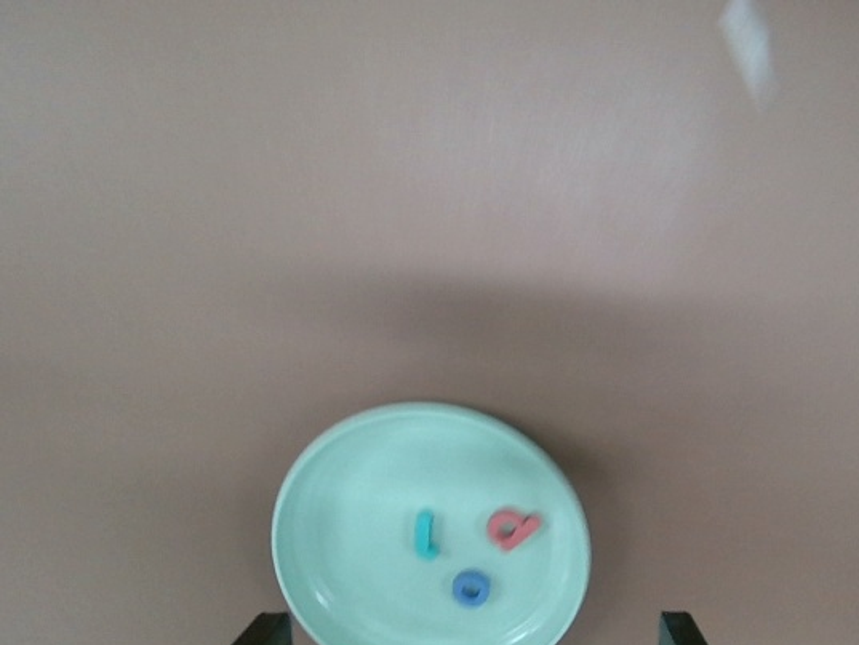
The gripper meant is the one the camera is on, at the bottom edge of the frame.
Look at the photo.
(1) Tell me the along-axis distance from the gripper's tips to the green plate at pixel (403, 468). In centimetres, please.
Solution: 22.8
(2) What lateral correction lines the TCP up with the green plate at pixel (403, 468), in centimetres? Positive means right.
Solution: -6.1
